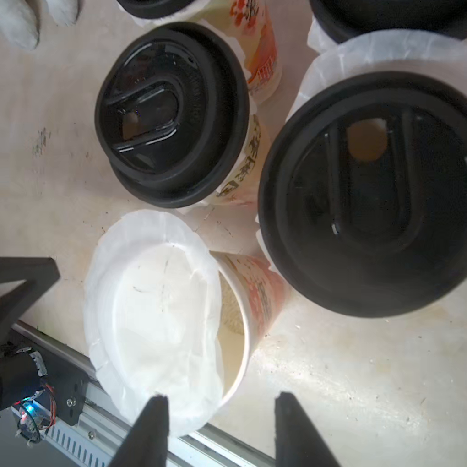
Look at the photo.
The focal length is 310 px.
how far to strafe and how far to raise or lower to aim at the black lid located at (x=451, y=5)
a) left 8.6 centimeters / down 11.2 centimeters b) right 8.6 centimeters / up 11.2 centimeters c) left 8.6 centimeters / up 11.2 centimeters d) right 8.6 centimeters / down 11.2 centimeters

b

How deep is the black lid located at (x=451, y=5) relative to the fingertips, in the gripper's pointing direction?
a) 12.3 centimeters b) 7.8 centimeters c) 19.3 centimeters d) 5.0 centimeters

b

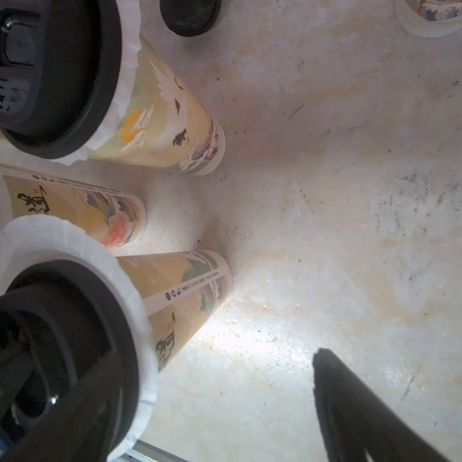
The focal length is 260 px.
how far to strafe and how far to raise or lower to aim at the black lid located at (x=43, y=47)
a) right 6.9 centimeters / down 10.2 centimeters b) left 6.9 centimeters / down 10.2 centimeters c) right 6.9 centimeters / up 10.2 centimeters d) left 6.9 centimeters / up 10.2 centimeters

d

How deep is the black lid located at (x=43, y=47) relative to the fingertips, in the gripper's pointing direction?
a) 1.7 centimeters b) 5.8 centimeters c) 3.1 centimeters

b

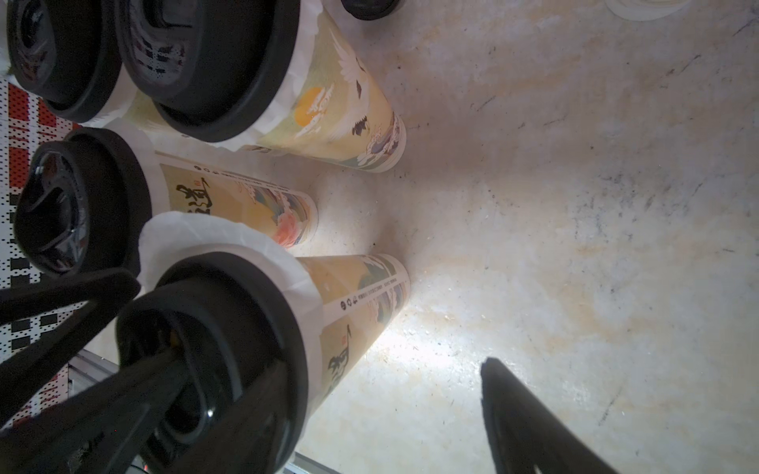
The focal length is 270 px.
how far to strafe and how far to raise or lower to aim at the black lid located at (x=83, y=211)
a) left 15.4 centimeters / up 3.6 centimeters b) right 15.4 centimeters / down 3.6 centimeters c) right 15.4 centimeters / up 3.6 centimeters d) left 15.4 centimeters / down 3.6 centimeters

a

How deep is the black lid located at (x=83, y=211) relative to the fingertips, in the gripper's pointing direction?
a) 11.4 centimeters b) 6.2 centimeters c) 1.8 centimeters d) 3.4 centimeters

b

